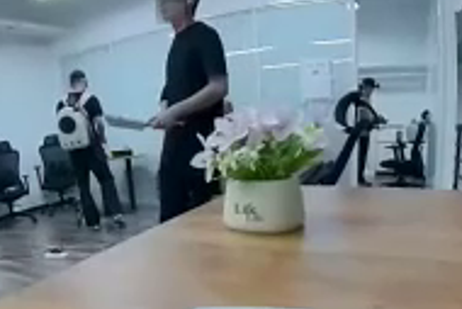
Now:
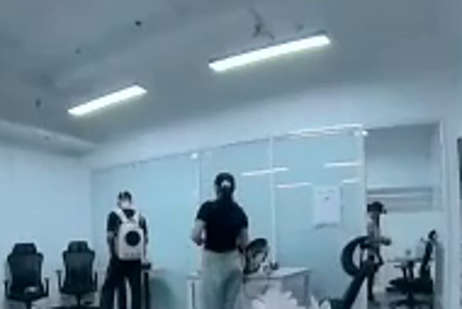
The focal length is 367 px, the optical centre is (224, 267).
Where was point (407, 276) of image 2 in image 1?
[398, 157]
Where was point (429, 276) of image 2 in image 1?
[420, 158]
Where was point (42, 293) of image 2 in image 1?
[23, 191]
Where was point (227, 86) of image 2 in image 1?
out of view
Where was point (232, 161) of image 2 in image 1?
hidden
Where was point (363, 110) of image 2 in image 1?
out of view
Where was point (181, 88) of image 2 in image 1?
out of view
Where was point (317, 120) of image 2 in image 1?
out of view
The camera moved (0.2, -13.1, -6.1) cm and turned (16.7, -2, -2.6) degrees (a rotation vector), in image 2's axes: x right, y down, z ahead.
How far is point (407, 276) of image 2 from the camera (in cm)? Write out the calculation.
In image 1: (398, 157)
Lens distortion: too large to triangulate
Depth by eye: about 473.4 cm
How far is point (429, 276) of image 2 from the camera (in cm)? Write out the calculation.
In image 1: (420, 158)
Lens distortion: too large to triangulate
Depth by eye: about 461.1 cm
